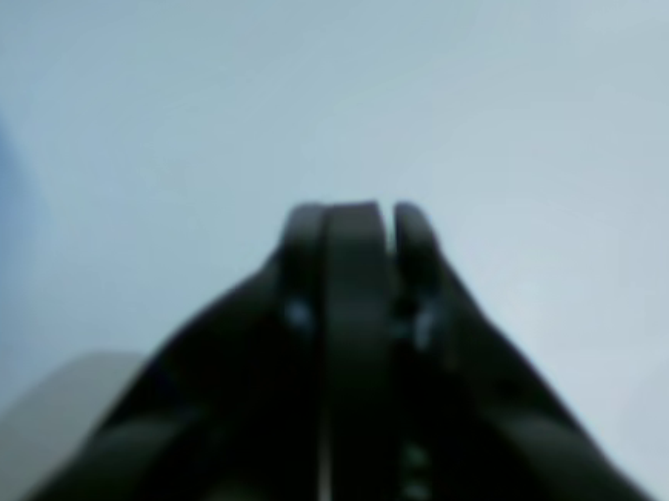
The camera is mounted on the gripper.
Depth comparison between point (512, 162) and point (31, 412): which is farther? Format: JSON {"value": "point (512, 162)"}
Point (663, 311) — depth, in mm? Format: JSON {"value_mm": 203}
how far away is point (213, 274) from the camera in this shot
Report lengths in mm. Format: JSON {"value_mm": 190}
Range to point (3, 83), in mm? Format: JSON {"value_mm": 194}
From where this photo was taken, how far away is point (145, 111), in mm? Format: JSON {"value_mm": 197}
How far does point (66, 136) lie from the point of view of this shot, in mm? Format: JSON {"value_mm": 193}
